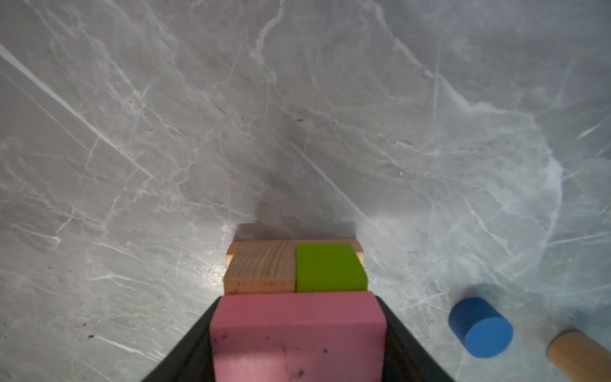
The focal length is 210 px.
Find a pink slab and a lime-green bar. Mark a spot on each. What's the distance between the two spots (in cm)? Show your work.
Pink slab: at (304, 337), depth ≈ 7.3 cm
Lime-green bar: at (329, 268), depth ≈ 9.5 cm
Gap in the image plane ≈ 1.9 cm
Depth gap = 9.5 − 7.3 = 2.2 cm
Total distance = √(gap in the image plane² + depth gap²) = √(1.9² + 2.2²) = 2.9 cm
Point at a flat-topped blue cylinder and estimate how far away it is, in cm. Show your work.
Location: (482, 329)
Opposite edges: (463, 344), (496, 311)
Size in the image = √((496 − 463)² + (344 − 311)²) = 47 px
Real size ≈ 2.8 cm
Depth = focal length × real size / size in the image = 210 × 2.8 / 47 = 12.5 cm
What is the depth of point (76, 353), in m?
0.145
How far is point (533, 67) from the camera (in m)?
0.111
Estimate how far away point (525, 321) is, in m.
0.148
